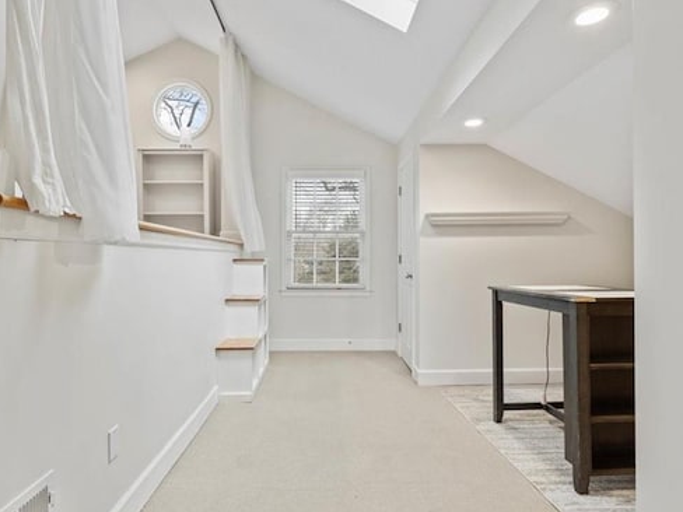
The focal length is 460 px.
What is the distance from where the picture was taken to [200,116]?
5.08 metres

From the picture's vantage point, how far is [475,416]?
2.97m

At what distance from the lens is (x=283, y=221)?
16.4 feet

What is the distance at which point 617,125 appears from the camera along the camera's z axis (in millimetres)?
2658

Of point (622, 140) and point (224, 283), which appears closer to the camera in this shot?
point (622, 140)

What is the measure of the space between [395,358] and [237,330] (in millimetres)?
1733

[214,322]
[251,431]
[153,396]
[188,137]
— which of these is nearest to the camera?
[153,396]

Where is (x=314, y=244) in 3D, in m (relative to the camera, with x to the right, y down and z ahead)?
(-0.30, -0.13, 5.04)

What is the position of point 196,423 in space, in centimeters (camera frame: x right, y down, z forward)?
(-83, 95, 262)

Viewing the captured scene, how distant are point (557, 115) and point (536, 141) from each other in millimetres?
431

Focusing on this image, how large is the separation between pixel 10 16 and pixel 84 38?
8.6 inches

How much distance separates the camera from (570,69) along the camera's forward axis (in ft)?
7.42

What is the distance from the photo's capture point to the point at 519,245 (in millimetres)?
3716

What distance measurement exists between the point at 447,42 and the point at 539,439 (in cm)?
222

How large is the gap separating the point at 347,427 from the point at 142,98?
167 inches

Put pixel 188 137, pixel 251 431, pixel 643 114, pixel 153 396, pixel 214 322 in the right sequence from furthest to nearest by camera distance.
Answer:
pixel 188 137 → pixel 214 322 → pixel 251 431 → pixel 153 396 → pixel 643 114

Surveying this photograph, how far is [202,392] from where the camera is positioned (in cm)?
281

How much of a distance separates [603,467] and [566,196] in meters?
2.25

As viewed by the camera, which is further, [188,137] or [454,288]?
[188,137]

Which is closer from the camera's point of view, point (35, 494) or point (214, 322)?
point (35, 494)

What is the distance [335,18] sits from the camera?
283 centimetres

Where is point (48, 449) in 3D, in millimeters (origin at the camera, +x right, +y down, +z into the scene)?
(-771, 509, 1199)

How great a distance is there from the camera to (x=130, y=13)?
14.1ft
